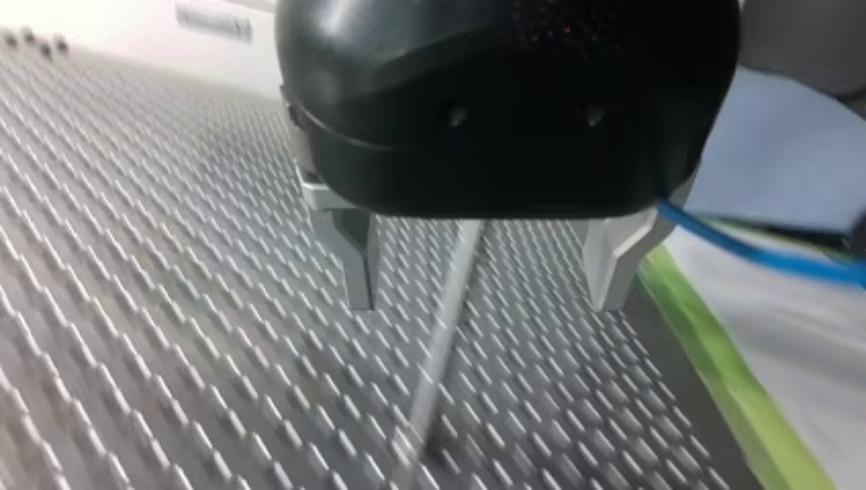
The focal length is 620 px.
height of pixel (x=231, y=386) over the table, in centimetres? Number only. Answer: 0.0
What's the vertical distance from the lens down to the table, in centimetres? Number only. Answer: 16.3
